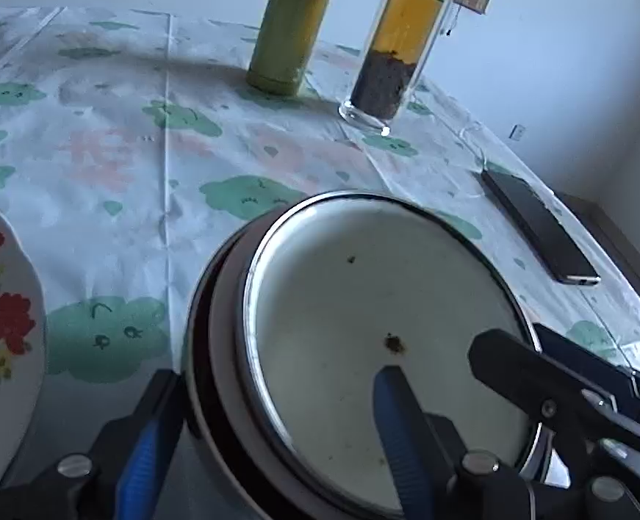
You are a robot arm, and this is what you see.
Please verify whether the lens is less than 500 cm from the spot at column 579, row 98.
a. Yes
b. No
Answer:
a. Yes
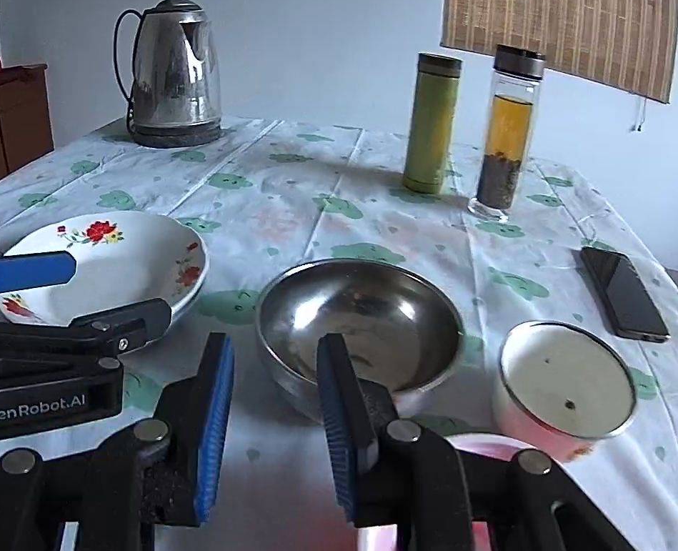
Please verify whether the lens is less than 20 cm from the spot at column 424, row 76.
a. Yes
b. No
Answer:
b. No
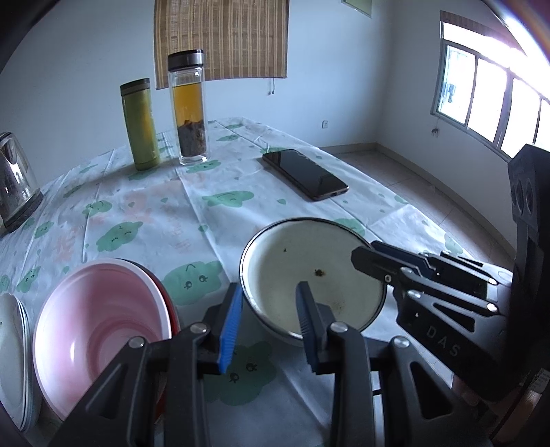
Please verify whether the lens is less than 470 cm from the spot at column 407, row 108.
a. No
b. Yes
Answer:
b. Yes
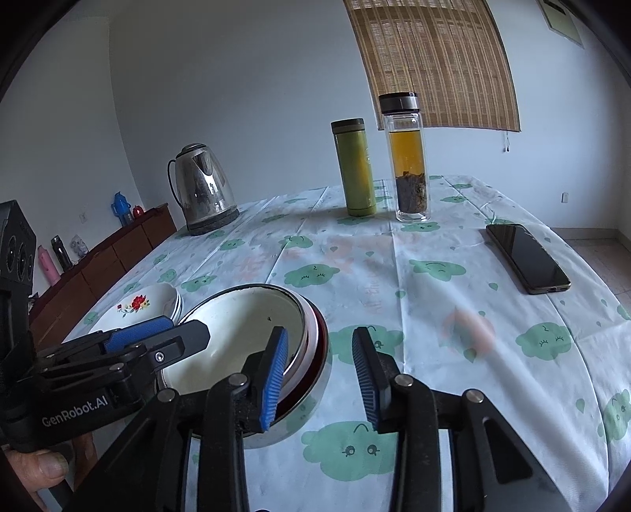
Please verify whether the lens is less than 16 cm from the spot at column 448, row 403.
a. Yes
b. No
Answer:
a. Yes
